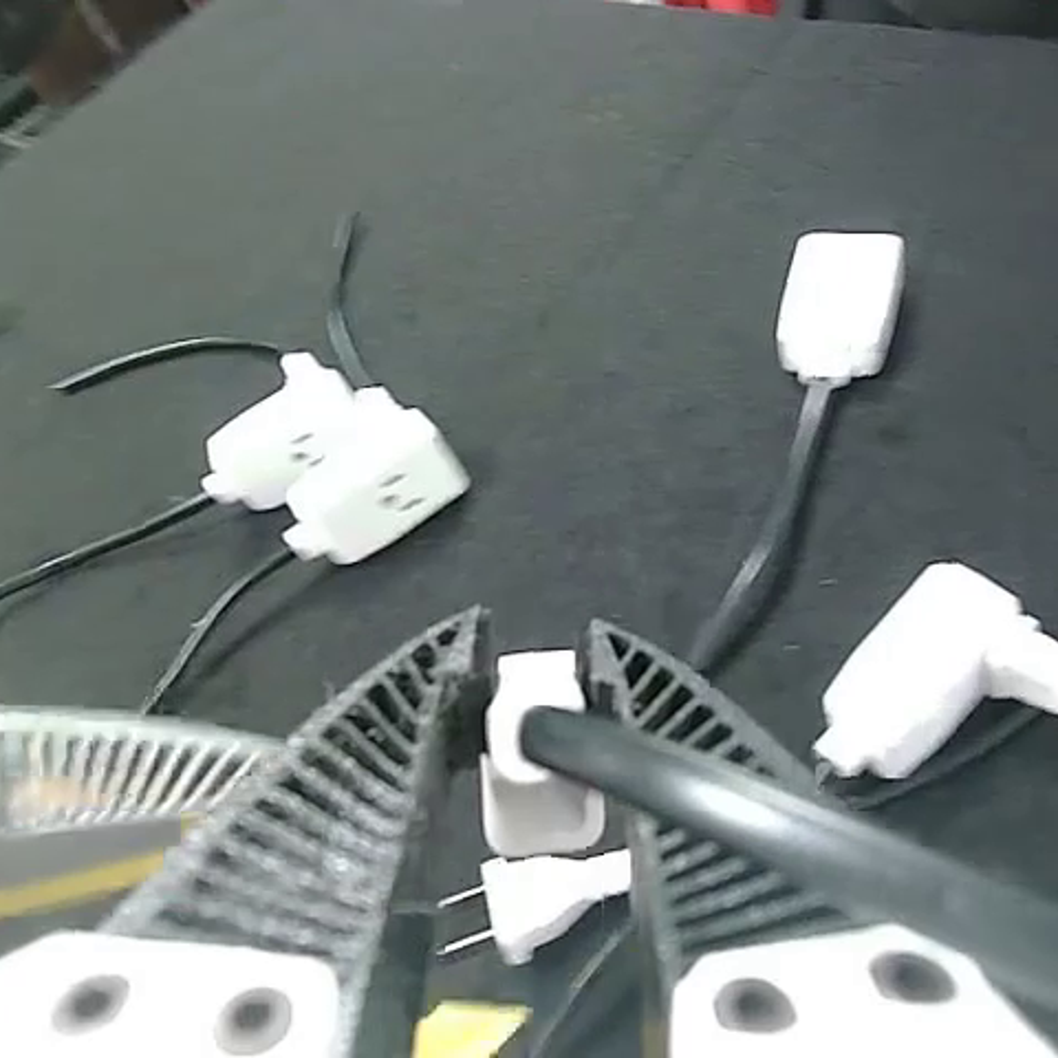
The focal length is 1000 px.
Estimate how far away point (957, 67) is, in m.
0.40
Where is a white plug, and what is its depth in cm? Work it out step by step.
Position in the image: (840, 296)
Edge pixels: (832, 384), (846, 235)
Size in pixels = sqrt((846 - 832)**2 + (384 - 235)**2) = 150 px
True size ~ 5.1 cm
Distance from the camera = focal length * true size / size in pixels = 1000 * 5.1 / 150 = 34.0 cm
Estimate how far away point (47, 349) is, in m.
0.46
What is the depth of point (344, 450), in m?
0.33
